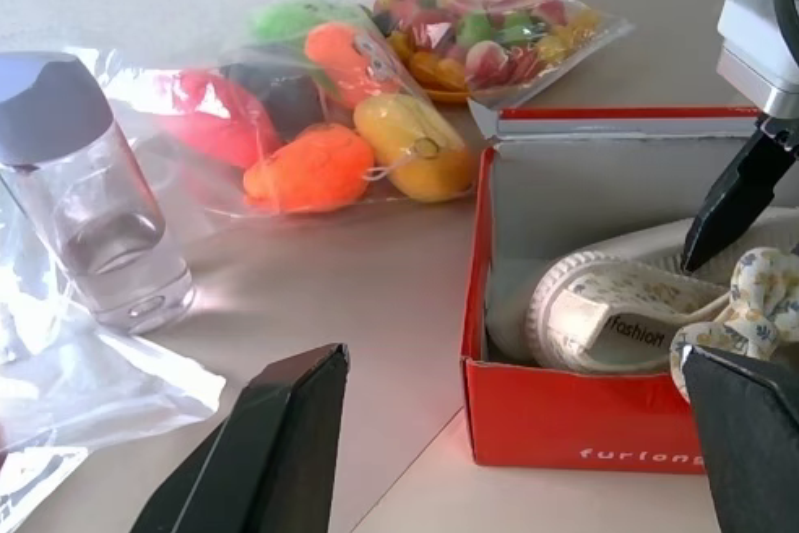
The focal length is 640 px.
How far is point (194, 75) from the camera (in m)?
0.341
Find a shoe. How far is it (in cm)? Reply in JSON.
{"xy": [656, 246], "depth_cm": 28.3}
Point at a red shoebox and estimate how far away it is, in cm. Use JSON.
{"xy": [570, 179], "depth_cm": 31.7}
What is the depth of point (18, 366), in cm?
29.5
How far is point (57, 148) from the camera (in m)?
0.264
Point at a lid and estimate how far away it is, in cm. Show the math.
Location: (33, 106)
Endpoints: (34, 52), (34, 163)
Apparent size = 163 - 52 = 111 px
Actual size ≈ 4.3 cm
Depth = focal length * actual size / apparent size = 640 * 4.3 / 111 = 24.8 cm
